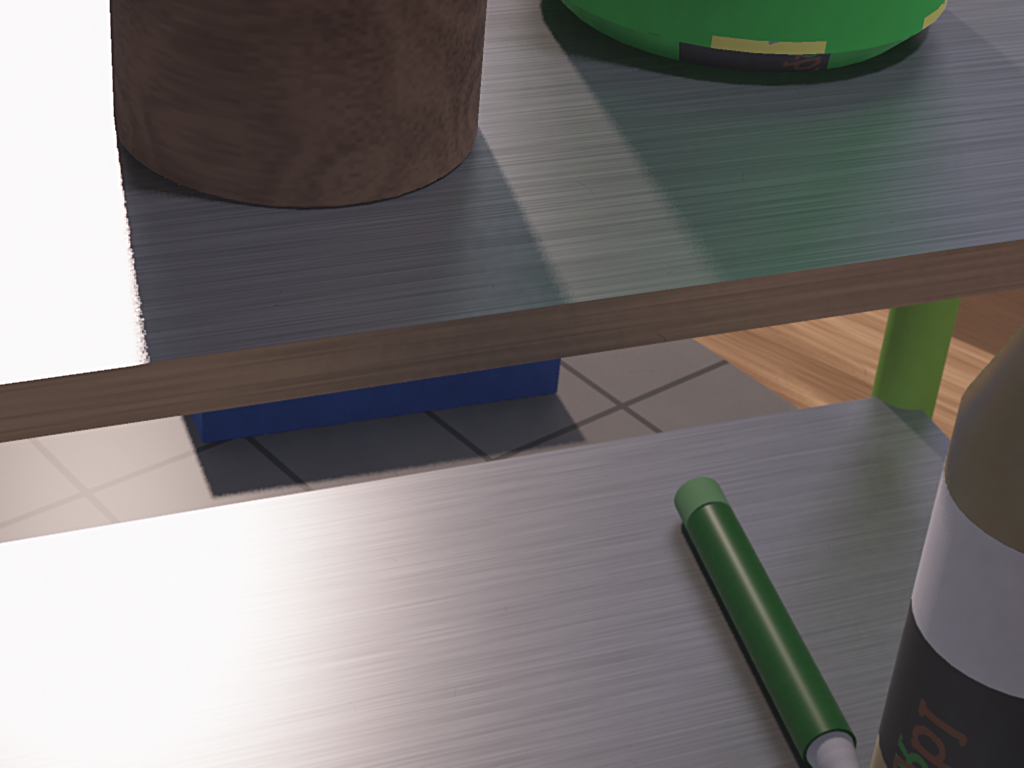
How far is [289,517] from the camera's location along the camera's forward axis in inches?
20.41

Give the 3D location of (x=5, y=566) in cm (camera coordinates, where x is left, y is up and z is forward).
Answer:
(12.5, -4.5, 49.3)

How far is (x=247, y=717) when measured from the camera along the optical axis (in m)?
0.456

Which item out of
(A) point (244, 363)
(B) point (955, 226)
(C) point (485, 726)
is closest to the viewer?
(A) point (244, 363)

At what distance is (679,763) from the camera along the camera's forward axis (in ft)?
1.492

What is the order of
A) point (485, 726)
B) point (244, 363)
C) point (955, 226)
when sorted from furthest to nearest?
point (485, 726)
point (955, 226)
point (244, 363)

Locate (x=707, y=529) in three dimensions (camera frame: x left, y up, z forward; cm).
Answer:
(-5.0, -3.7, 51.0)

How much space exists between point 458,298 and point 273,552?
257mm

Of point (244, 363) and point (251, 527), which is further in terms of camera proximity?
point (251, 527)

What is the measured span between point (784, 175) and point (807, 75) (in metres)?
0.037

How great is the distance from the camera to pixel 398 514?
0.523 m

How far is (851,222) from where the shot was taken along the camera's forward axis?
0.941ft

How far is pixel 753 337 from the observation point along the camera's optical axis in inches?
24.81

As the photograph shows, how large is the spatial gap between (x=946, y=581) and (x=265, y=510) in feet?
0.630

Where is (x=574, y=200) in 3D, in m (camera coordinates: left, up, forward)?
(-0.009, 0.026, 0.286)

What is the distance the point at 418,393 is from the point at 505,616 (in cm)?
10.0

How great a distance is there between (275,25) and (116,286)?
40 millimetres

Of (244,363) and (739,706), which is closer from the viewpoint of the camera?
(244,363)

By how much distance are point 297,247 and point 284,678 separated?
8.62 inches

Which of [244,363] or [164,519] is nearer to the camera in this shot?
[244,363]

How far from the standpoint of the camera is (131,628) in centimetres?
47.8

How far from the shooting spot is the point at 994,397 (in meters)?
0.386

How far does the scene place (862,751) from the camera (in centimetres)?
46.3
